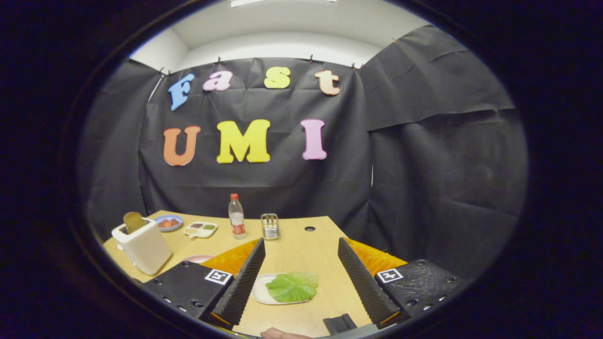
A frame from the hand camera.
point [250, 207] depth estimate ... 0.909 m
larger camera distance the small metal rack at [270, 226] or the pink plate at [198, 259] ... the small metal rack
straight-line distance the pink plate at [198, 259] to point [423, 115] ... 1.204 m
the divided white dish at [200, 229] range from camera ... 0.563 m
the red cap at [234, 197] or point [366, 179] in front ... the red cap at [234, 197]
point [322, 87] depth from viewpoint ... 0.968 m
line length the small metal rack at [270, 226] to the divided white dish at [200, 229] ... 0.371 m
